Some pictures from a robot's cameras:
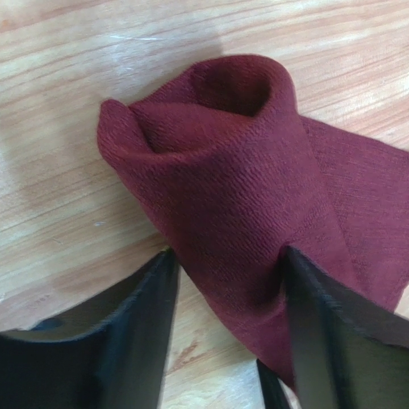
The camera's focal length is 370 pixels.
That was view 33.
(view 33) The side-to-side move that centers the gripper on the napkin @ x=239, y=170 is 3 mm right.
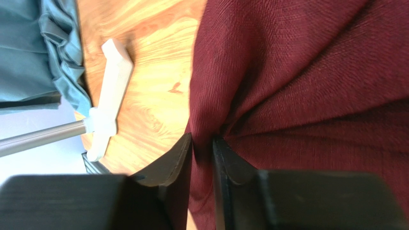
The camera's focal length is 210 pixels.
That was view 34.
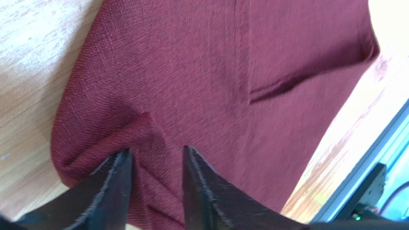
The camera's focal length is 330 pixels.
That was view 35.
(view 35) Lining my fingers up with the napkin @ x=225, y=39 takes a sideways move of 39 mm right.
